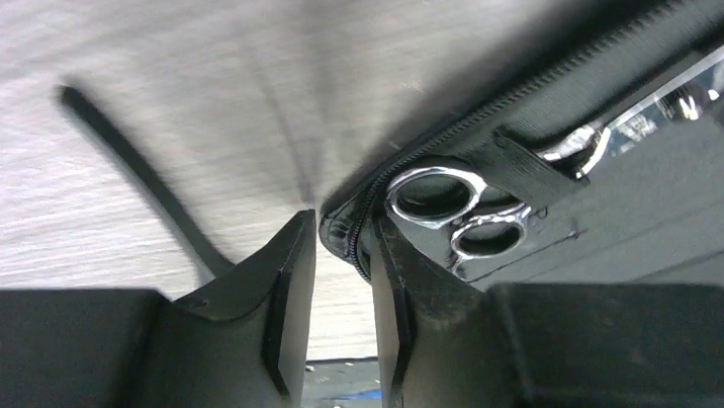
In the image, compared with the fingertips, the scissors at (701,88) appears higher.
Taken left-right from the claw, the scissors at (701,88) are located 8cm to the right.
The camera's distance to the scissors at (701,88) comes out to 10cm.
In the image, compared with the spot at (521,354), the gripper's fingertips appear higher.
